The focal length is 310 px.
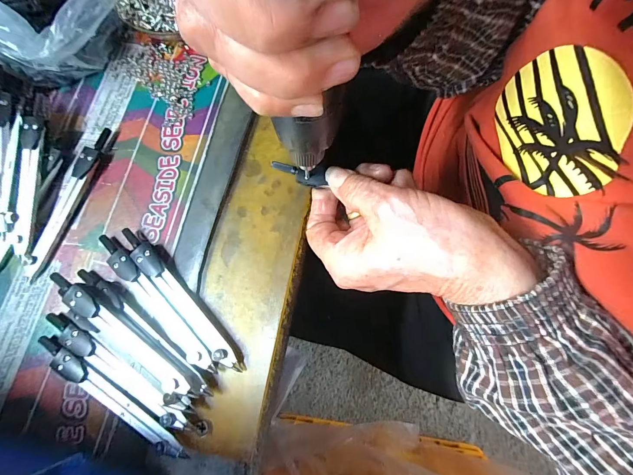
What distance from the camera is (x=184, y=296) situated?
0.636 feet

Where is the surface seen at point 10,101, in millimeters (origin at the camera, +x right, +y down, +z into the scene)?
(-209, -93, 214)

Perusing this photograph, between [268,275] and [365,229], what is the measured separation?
0.069 m

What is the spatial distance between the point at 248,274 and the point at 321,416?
27.19 inches

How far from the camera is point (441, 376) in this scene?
0.334 m

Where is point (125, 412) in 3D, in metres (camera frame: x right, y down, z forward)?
(-0.109, 0.100, 0.179)

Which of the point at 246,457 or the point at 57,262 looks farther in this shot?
the point at 57,262

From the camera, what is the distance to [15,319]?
0.204 m

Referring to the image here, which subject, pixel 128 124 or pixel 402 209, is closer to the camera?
pixel 402 209

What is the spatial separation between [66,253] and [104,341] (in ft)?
0.236

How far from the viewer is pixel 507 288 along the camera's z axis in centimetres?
14.1

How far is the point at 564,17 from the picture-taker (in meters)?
0.157

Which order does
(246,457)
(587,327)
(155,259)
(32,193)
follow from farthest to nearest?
(32,193) → (155,259) → (246,457) → (587,327)

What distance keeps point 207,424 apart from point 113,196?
0.163m

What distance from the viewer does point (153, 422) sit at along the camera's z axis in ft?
0.576

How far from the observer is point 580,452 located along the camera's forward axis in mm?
151

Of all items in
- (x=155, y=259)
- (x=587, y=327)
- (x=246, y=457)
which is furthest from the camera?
(x=155, y=259)

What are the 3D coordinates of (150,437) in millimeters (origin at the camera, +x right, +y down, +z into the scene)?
(-91, 109, 171)

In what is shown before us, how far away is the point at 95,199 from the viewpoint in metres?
0.221

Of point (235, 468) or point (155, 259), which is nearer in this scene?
point (235, 468)

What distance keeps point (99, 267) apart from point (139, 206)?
1.87 inches

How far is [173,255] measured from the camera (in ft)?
0.672
